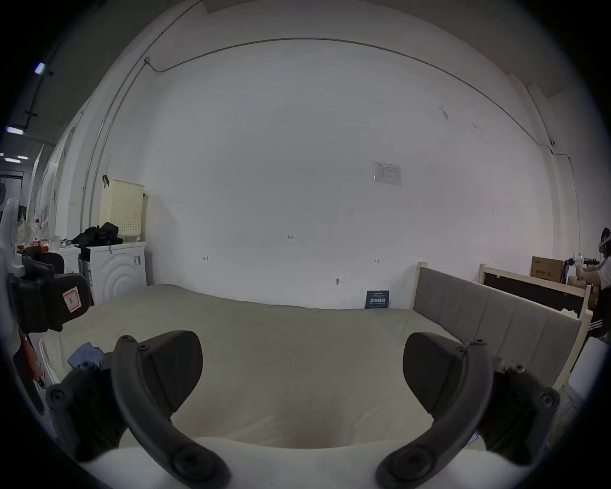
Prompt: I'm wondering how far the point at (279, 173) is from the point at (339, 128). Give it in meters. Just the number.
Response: 0.578

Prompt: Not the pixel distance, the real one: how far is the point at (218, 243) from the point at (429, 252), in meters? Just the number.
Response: 1.582

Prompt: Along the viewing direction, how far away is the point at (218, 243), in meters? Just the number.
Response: 1.211

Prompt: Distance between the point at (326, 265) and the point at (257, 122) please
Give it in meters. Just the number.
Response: 1.196

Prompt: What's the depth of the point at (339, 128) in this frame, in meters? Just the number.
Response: 1.160

